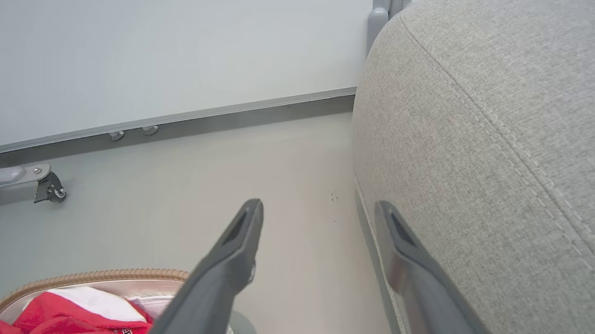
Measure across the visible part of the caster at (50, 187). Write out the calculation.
Physical span ≈ 6.1 cm
Opposite edges: (50, 172), (50, 200)
Span in the image = 200 − 172 = 28 px
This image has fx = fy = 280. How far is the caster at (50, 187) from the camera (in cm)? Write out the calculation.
Distance = focal length × physical span ÷ span in the image = 280 × 6.1 ÷ 28 = 61.0 cm
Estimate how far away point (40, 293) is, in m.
0.324
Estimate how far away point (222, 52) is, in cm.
54.9
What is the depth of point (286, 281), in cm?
45.0
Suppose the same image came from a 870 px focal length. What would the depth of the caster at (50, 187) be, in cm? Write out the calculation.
Distance = focal length × physical span ÷ span in the image = 870 × 6.1 ÷ 28 = 189.5 cm
